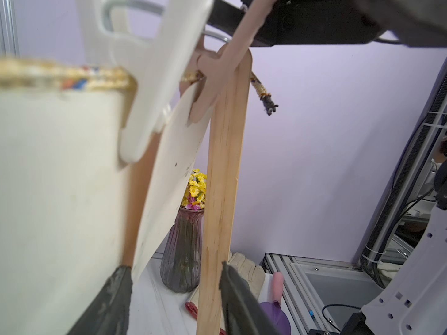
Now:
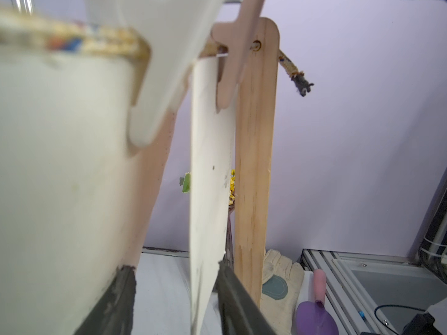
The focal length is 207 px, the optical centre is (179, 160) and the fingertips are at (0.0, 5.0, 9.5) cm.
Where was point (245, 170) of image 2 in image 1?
[215, 177]
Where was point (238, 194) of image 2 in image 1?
[208, 199]
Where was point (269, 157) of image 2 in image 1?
[237, 166]
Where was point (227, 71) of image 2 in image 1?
[204, 94]
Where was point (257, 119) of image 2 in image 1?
[229, 131]
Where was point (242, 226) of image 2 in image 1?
[210, 229]
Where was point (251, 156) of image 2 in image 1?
[222, 165]
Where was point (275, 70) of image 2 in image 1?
[247, 89]
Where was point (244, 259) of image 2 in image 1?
[210, 260]
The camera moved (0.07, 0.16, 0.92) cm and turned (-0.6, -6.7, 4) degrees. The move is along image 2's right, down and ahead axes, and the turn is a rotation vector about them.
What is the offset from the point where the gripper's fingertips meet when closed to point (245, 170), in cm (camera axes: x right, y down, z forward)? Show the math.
Same point in image 1: (215, 177)
Lens distortion: small
With the camera's turn undone = (215, 177) rotated by (0.6, 6.7, -4) degrees = (242, 172)
Disparity in x = 242 - 245 = -3 px, too small to triangulate
Estimated depth ≈ 17.1 cm
Right of the camera = (x - centre x) · depth / focal length = (245 - 179) · 17.1 / 207 = 5.5 cm
Down from the camera = (y - centre y) · depth / focal length = (170 - 160) · 17.1 / 207 = 0.8 cm
From the fingertips = (right, down, depth) - fingertips = (5.5, 0.8, 17.1) - (0.0, 5.0, 9.5) = (5.5, -4.2, 7.6) cm
Between the fingers? no
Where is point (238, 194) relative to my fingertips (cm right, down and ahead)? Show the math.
Same point in image 1: (208, 199)
Lens distortion: small
With the camera's turn undone = (208, 199) rotated by (0.6, 6.7, -4) degrees = (236, 195)
Disparity in x = 236 - 238 = -2 px, too small to triangulate
Estimated depth ≈ 18.1 cm
Right of the camera ≈ 5.2 cm
Down from the camera ≈ 2.8 cm
From the fingertips = (right, down, depth) - fingertips = (5.2, 2.8, 18.1) - (0.0, 5.0, 9.5) = (5.2, -2.2, 8.6) cm
Between the fingers? no
